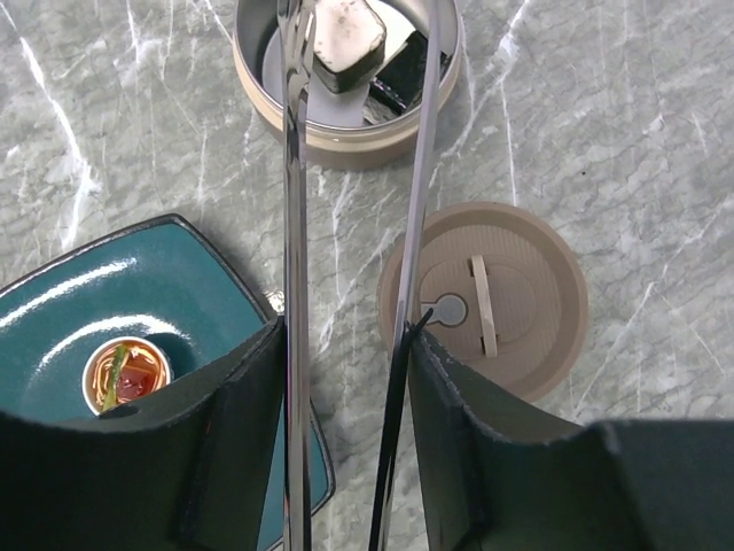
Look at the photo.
[request] Find the distance between the spot at pixel 64,183 and the camera. Answer in inches.
[reply] 10.1
[request] camera to the spot at pixel 377,93 distance pls
Answer in inches.
[reply] 8.7
[request] For this image, determine the depth of the spot at pixel 354,251. Answer in inches.
[reply] 10.3
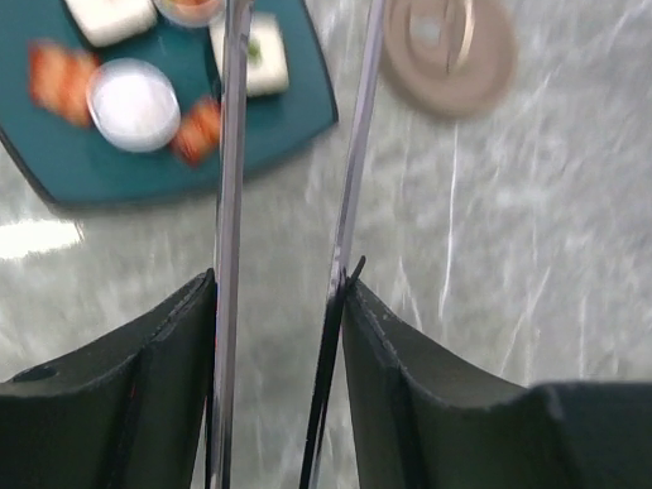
[request] Find the distance between the spot at pixel 421,257 and the camera. Answer in inches.
[reply] 13.2
[request] camera to the spot at pixel 298,278 distance pls
Answer in inches.
[reply] 11.7
[request] For this image, determine the depth of the spot at pixel 301,466. Answer in inches.
[reply] 11.3
